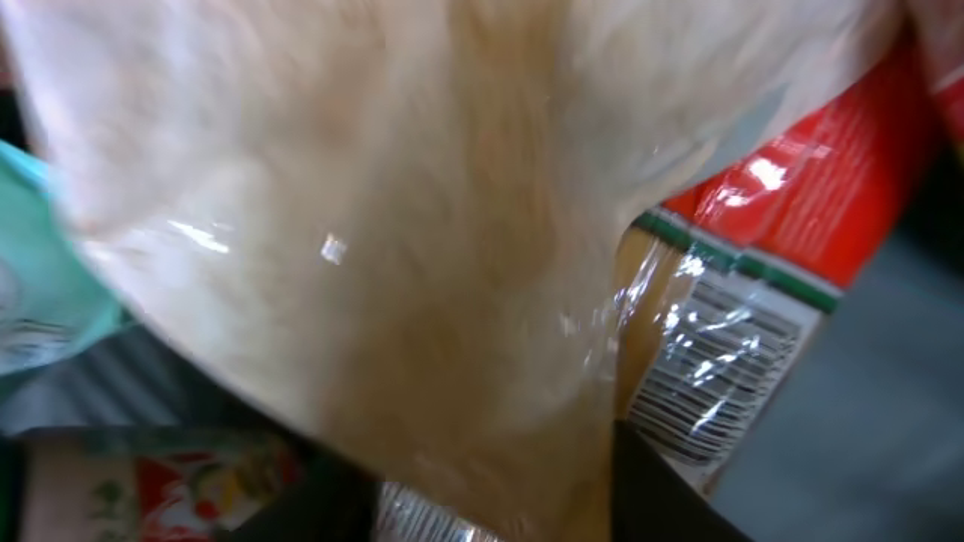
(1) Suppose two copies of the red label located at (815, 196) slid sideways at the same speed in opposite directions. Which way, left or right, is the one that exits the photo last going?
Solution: left
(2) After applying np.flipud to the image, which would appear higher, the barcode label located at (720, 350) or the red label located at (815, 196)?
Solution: the barcode label
